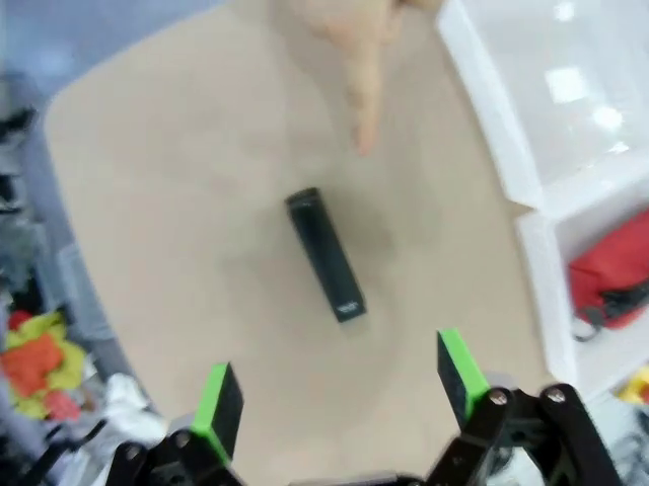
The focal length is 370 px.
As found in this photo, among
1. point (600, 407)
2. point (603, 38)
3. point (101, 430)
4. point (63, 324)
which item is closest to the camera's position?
point (603, 38)

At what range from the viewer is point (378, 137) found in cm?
32.6

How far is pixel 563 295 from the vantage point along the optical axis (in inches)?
10.96

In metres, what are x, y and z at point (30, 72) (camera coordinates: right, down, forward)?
(-1.250, -0.747, 1.064)

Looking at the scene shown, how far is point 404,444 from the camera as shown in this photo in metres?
0.378

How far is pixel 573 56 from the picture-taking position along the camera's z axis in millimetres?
313

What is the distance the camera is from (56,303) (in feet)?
3.883

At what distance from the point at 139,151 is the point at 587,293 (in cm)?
46.7

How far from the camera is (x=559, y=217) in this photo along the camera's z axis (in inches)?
10.59

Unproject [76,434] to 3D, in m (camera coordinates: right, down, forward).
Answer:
(-1.127, 0.846, 1.240)

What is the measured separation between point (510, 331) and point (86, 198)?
472 millimetres

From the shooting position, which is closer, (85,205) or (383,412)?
(85,205)

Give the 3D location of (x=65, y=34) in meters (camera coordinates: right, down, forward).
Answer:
(-1.062, -0.872, 1.045)

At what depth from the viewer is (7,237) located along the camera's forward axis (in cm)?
103.1

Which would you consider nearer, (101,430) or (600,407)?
(600,407)

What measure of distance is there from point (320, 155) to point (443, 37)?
174 millimetres

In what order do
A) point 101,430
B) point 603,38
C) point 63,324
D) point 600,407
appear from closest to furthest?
point 603,38
point 600,407
point 63,324
point 101,430

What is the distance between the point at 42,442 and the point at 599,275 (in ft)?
6.715

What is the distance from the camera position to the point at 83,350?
1186 millimetres

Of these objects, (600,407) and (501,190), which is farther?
(600,407)

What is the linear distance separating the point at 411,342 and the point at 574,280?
0.188 metres

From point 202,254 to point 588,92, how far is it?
0.460 meters

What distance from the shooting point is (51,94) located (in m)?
1.089
